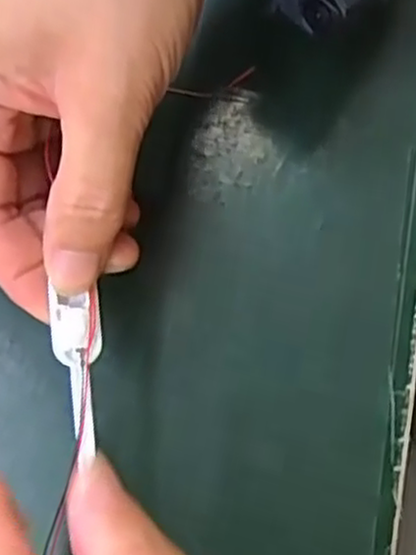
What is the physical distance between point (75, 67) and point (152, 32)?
2.3cm

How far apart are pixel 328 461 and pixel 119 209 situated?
0.385 ft

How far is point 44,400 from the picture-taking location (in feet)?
0.864

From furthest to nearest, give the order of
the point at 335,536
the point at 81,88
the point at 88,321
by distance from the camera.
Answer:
the point at 335,536 → the point at 88,321 → the point at 81,88

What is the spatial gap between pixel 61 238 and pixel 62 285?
17mm

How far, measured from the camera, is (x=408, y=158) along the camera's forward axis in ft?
0.942

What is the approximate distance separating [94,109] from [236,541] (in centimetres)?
15.0

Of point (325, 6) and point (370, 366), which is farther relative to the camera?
point (370, 366)

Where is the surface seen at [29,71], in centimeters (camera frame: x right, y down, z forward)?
(-5.0, -5.8, 20.6)

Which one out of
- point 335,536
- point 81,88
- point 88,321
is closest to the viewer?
point 81,88

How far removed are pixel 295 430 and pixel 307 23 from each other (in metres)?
0.139

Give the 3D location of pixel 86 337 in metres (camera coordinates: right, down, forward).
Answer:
(-0.037, 0.018, 0.228)

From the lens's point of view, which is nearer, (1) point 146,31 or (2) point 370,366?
(1) point 146,31

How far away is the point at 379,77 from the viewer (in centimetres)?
29.3

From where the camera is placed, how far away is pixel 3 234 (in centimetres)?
22.4

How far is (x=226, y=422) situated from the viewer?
264 mm

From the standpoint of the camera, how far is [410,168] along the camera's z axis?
28.6 centimetres

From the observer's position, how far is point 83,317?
22.8cm

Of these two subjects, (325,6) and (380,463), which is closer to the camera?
(325,6)

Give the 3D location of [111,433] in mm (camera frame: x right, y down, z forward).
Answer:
(-33, 52, 258)

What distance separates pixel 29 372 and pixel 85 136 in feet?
0.324

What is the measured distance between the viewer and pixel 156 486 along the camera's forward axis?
0.844 feet

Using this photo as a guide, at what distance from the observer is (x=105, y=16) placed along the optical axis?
19.7cm
